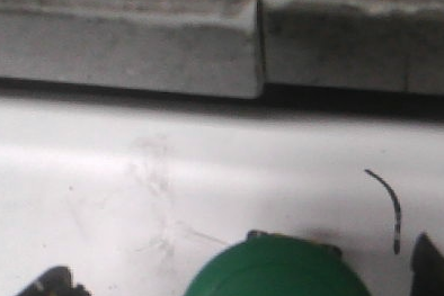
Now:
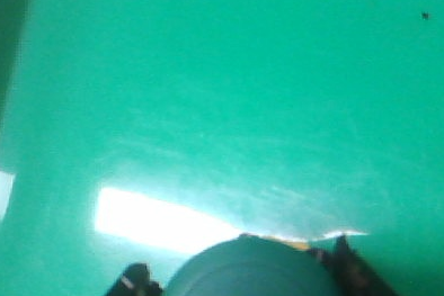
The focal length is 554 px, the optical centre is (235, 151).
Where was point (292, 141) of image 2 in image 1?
out of view
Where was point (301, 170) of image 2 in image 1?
out of view
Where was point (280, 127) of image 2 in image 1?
out of view
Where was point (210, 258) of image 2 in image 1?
moved
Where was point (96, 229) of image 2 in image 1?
out of view
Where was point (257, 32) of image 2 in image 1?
out of view
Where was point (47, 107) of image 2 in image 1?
out of view
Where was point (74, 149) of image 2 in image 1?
out of view
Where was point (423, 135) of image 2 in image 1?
out of view
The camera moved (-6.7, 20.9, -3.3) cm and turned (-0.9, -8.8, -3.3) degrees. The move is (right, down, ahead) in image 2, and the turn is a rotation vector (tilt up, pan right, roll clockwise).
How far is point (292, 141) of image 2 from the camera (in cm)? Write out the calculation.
Same point in image 1: out of view, so can't triangulate
Depth by eye ≈ 18.4 cm
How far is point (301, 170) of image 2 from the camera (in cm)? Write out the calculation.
Same point in image 1: out of view, so can't triangulate
Depth by eye ≈ 18.2 cm
